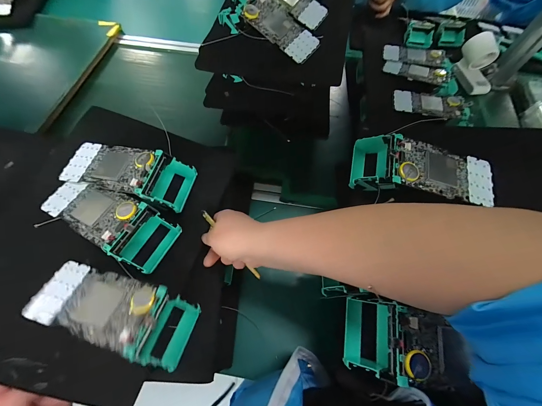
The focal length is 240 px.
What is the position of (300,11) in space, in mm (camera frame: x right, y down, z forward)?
(52, -343, 428)

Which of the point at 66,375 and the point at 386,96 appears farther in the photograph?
the point at 386,96

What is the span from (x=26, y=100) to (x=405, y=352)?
1.341 metres

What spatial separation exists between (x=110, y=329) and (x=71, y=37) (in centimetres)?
96.9

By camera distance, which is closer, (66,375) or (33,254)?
(66,375)

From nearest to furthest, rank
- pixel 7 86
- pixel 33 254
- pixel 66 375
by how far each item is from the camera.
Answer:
pixel 66 375, pixel 33 254, pixel 7 86

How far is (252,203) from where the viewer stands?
1.610ft

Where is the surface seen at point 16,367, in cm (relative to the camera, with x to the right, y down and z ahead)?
(-26.6, 17.2, 25.0)

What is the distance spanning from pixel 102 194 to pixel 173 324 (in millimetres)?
195

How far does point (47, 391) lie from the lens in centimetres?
25.3

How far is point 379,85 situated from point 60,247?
0.625m

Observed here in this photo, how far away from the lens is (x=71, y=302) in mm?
270

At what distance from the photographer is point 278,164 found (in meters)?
0.505

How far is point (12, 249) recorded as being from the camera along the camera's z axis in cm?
28.4

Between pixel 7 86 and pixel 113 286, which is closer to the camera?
pixel 113 286

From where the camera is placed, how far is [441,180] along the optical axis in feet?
0.973

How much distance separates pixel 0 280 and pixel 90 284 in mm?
92

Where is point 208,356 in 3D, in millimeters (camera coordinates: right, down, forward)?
(-80, 198, 307)

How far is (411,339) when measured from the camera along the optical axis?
0.758 feet

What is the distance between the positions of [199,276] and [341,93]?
1.828ft

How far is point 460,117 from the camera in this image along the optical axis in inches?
18.37

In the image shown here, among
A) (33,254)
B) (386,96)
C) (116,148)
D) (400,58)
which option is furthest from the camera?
(400,58)

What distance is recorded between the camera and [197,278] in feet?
1.101
